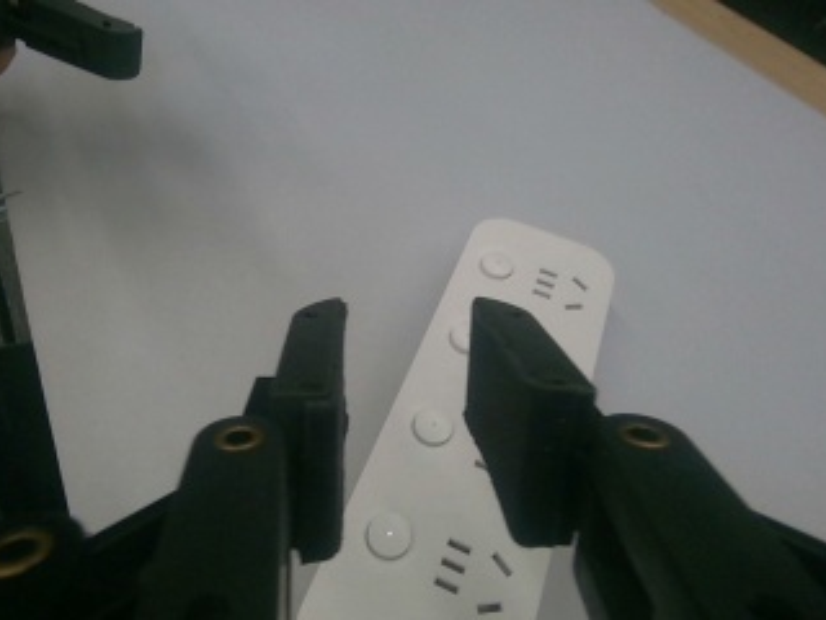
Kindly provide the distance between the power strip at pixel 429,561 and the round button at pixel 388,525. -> 1.7 cm.
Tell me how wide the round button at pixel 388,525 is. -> 1.4 cm.
